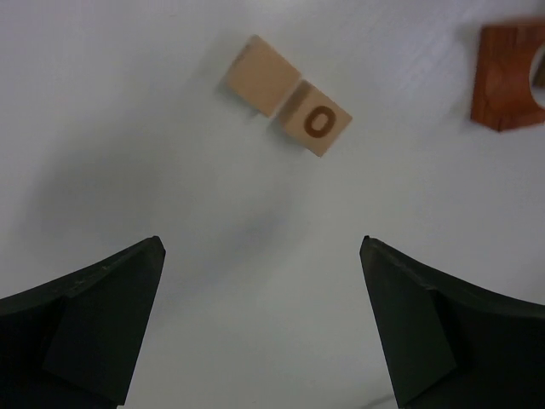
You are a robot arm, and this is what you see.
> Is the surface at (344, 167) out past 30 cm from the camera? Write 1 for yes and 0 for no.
0
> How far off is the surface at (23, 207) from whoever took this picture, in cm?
22.7
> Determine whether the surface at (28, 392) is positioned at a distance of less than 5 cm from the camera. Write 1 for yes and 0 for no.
0
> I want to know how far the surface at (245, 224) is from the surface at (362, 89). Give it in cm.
12.4
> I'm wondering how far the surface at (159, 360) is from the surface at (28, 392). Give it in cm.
27.3
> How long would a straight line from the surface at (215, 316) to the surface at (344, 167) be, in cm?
17.1
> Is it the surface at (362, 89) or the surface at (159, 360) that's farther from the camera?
surface at (159, 360)
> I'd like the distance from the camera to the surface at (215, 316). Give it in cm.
29.5
